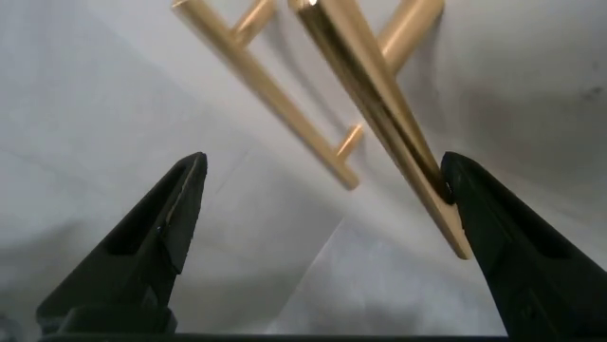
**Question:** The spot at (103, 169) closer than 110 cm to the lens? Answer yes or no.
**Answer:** Yes.

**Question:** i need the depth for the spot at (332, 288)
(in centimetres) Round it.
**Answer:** 77 cm.

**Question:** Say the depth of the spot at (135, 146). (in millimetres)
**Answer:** 474 mm.

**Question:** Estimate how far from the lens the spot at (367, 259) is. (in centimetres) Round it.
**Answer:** 75 cm.

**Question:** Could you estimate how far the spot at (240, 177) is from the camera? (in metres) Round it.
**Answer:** 0.60 m.

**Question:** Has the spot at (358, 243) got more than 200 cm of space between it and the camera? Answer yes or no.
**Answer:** No.

